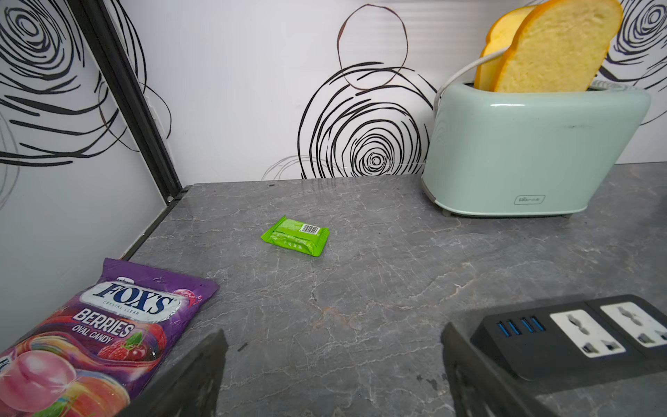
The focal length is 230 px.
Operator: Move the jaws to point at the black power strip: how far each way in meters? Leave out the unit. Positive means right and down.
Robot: [0.189, 0.081]
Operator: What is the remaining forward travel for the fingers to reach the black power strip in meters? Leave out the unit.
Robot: 0.055
